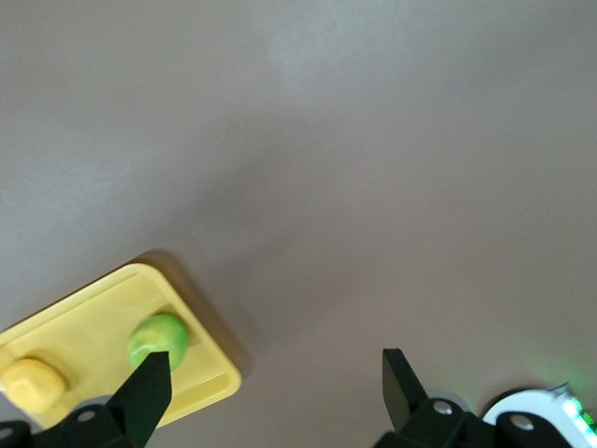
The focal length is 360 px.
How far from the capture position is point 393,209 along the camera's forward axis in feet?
1.627

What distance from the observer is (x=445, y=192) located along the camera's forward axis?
0.489 m

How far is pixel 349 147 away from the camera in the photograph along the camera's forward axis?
46.3cm

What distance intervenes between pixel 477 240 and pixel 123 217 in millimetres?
497

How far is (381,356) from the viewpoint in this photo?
588 millimetres

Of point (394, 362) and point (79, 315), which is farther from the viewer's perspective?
point (79, 315)

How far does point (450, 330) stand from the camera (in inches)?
22.55

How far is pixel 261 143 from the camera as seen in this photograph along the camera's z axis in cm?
46.0

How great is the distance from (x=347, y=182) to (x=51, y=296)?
0.464 meters

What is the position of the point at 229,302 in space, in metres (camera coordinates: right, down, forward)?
(-0.108, 0.117, 0.544)

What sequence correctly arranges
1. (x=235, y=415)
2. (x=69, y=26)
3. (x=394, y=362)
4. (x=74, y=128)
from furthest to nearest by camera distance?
(x=235, y=415) → (x=74, y=128) → (x=69, y=26) → (x=394, y=362)

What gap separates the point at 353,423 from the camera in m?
0.644

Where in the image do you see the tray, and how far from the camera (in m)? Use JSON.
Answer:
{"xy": [85, 322], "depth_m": 0.542}

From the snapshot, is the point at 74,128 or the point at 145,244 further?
the point at 145,244

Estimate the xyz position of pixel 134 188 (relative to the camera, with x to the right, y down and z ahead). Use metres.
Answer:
(-0.220, -0.050, 0.477)

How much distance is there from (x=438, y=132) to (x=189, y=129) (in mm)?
315

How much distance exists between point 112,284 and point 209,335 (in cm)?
16.3

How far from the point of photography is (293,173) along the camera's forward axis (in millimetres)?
474
